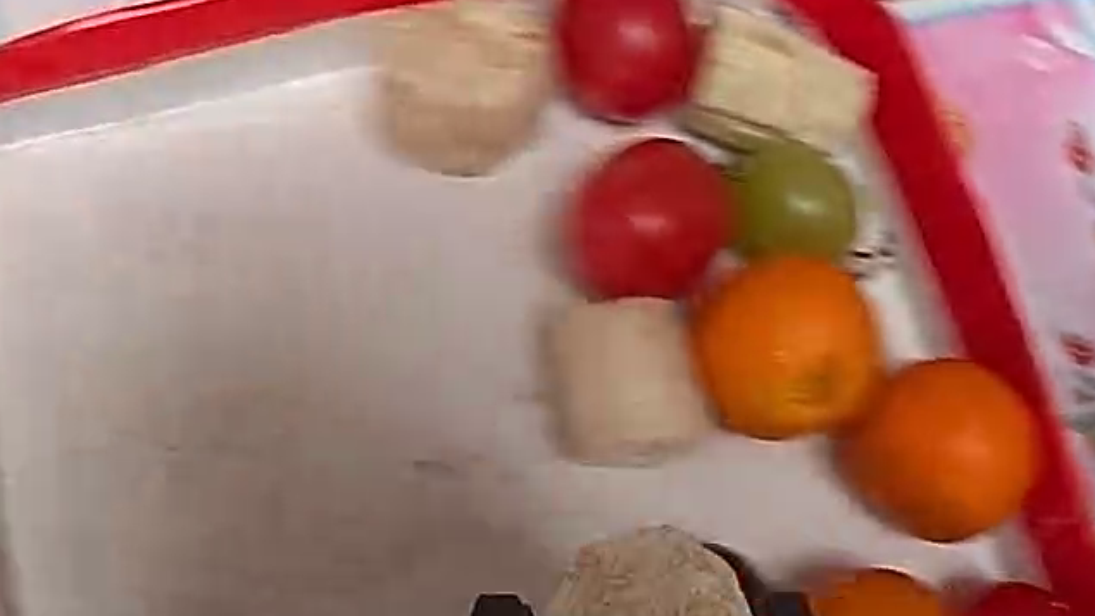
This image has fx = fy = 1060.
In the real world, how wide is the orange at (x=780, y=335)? Roughly 0.033m.
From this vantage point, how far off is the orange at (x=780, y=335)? About 0.186m.
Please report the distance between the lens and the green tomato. 0.206m, roughly.
